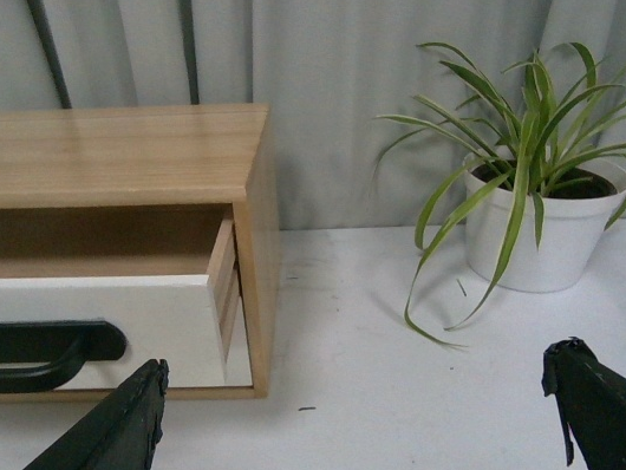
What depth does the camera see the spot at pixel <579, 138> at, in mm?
About 562 millimeters.
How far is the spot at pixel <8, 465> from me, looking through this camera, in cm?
About 37.2 centimeters.
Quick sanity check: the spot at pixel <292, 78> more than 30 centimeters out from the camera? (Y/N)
Y.
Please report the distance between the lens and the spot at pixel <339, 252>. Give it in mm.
About 672 millimeters.
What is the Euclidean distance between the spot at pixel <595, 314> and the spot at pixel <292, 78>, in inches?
About 18.0 inches.
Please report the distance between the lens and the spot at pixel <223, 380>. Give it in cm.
About 28.4 centimeters.
